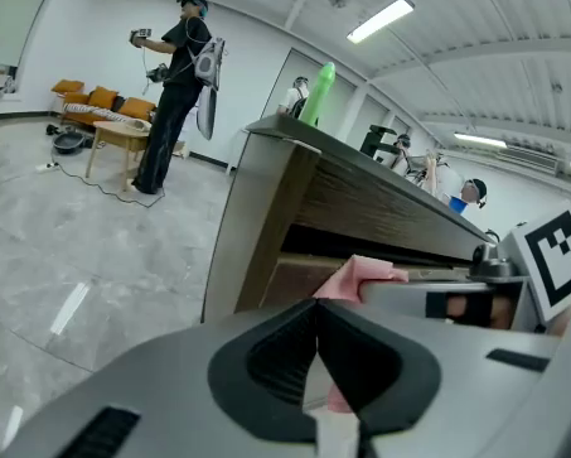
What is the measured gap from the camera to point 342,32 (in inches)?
79.97

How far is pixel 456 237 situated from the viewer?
8.84 inches

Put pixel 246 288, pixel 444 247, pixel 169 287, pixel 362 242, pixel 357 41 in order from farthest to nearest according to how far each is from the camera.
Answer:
1. pixel 357 41
2. pixel 169 287
3. pixel 444 247
4. pixel 362 242
5. pixel 246 288

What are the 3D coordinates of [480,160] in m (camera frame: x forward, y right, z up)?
(2.916, 4.563, 1.502)

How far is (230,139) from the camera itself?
319.1 cm

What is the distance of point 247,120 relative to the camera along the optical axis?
3113 millimetres

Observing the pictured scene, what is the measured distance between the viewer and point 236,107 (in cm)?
295.9

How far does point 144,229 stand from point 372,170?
1.350 meters

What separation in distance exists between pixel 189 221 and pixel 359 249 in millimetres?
1451

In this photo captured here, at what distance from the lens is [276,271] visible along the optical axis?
0.491 ft

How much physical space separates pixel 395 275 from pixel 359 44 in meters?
3.898

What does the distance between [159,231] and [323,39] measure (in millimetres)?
3917

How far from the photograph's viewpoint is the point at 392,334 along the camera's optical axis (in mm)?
61

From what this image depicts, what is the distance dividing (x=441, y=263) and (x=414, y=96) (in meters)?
4.512

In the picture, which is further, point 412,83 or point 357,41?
point 412,83

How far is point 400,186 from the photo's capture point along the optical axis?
0.145 meters

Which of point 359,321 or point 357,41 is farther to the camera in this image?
point 357,41

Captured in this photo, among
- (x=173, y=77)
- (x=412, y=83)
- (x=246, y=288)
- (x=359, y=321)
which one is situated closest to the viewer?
(x=359, y=321)

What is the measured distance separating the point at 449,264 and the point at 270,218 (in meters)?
0.359

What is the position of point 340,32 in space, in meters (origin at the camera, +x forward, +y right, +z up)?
(2.044, 0.803, 3.173)

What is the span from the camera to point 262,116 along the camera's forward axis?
3141mm

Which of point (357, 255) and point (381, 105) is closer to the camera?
point (357, 255)

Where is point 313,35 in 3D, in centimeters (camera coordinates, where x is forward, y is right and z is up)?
(236.3, 38.7, 341.0)
